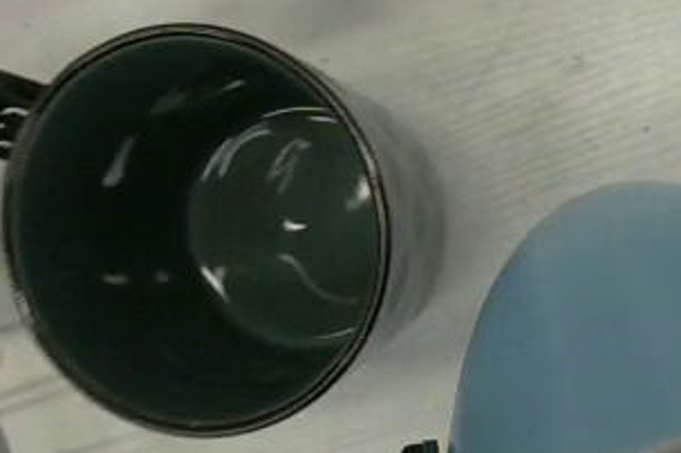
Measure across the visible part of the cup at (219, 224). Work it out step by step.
Actual size ~ 8.7 cm
Opposite edges: (141, 30), (294, 411)
Apparent size = sqrt((294 - 141)**2 + (411 - 30)**2) = 411 px
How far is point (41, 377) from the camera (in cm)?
29.7
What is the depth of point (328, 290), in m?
0.271
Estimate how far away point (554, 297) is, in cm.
12.8
